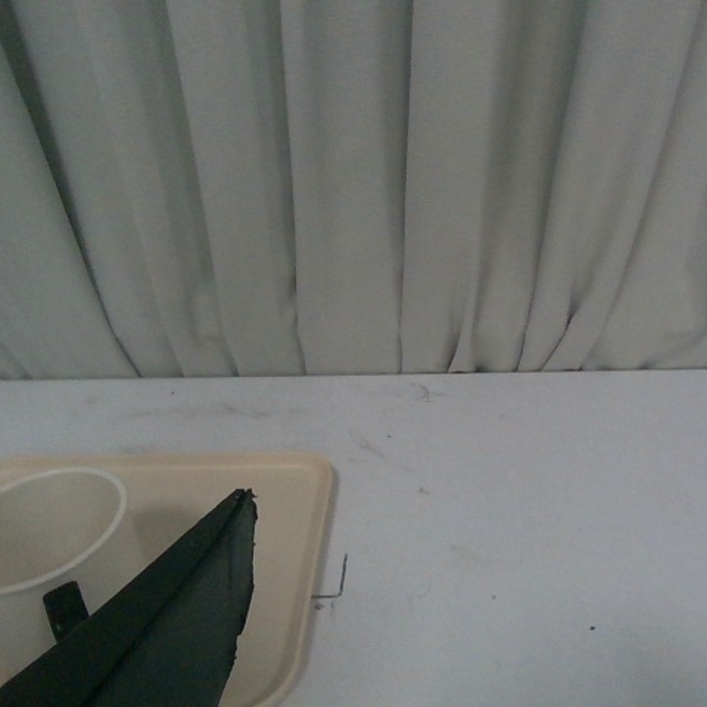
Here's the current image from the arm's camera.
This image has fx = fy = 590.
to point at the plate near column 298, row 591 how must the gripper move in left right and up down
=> left 9.2 centimeters, then down 25.8 centimeters
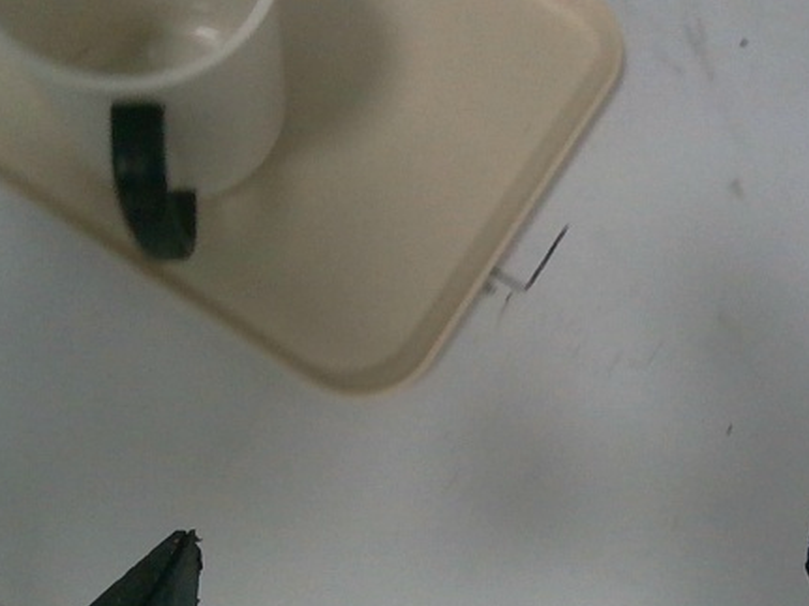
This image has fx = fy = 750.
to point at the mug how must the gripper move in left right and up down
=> left 12.9 centimeters, then up 3.2 centimeters
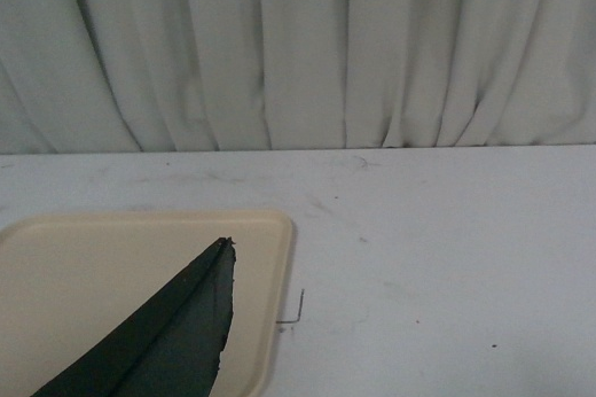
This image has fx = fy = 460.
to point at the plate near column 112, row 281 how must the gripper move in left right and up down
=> left 24.6 centimeters, then down 26.1 centimeters
